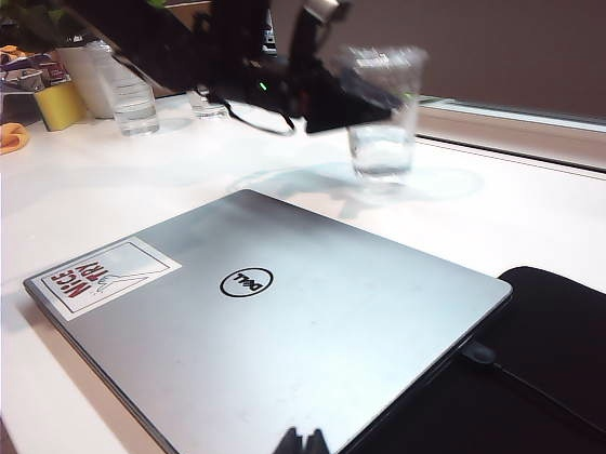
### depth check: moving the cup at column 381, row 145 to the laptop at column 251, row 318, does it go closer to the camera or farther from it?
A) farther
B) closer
B

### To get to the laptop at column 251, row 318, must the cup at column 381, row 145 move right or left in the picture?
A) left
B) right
A

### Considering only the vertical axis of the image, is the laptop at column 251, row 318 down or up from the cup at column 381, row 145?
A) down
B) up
A

